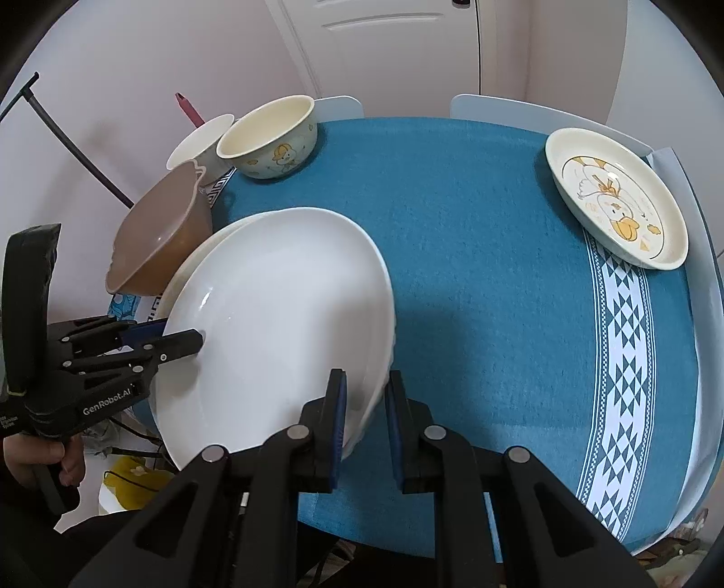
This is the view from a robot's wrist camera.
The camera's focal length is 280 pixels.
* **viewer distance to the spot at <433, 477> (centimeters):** 6.3
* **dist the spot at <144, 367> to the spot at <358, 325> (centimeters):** 14.0
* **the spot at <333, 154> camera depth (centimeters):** 27.9
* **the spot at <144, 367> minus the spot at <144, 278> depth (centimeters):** -6.7
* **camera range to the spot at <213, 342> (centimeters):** 17.6
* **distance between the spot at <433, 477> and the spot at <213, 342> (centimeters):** 16.8
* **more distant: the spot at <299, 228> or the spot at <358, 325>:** spot at <299, 228>
